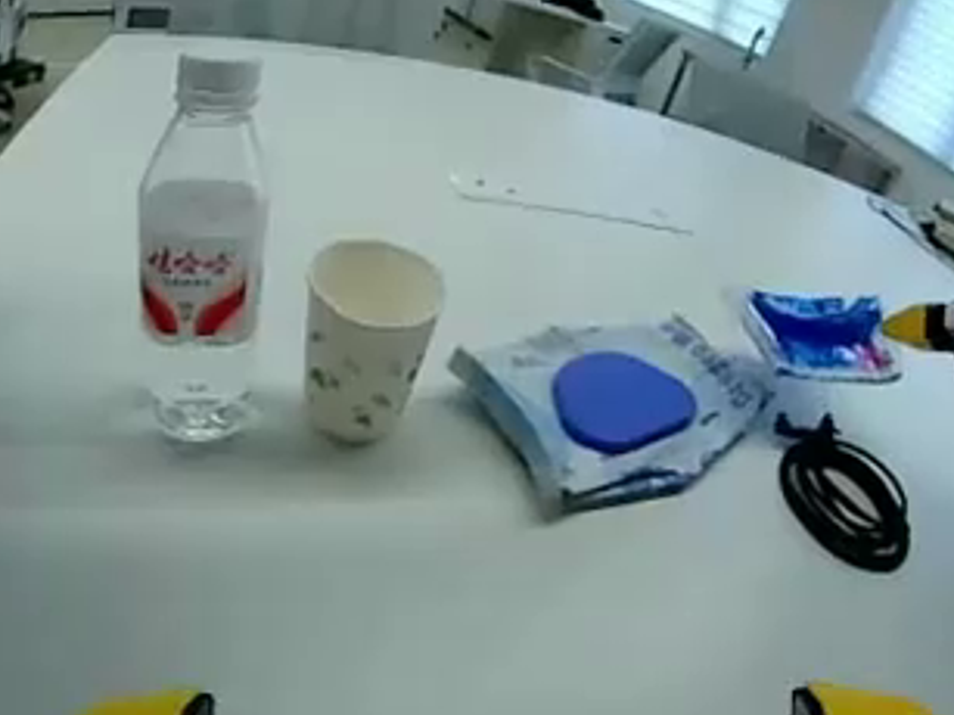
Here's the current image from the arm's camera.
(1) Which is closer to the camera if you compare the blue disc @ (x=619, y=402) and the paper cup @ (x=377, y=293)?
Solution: paper cup
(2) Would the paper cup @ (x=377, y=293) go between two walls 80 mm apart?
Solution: Yes.
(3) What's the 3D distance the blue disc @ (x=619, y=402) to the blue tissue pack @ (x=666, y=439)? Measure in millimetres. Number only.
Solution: 36
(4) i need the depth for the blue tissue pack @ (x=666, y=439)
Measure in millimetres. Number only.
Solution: 387
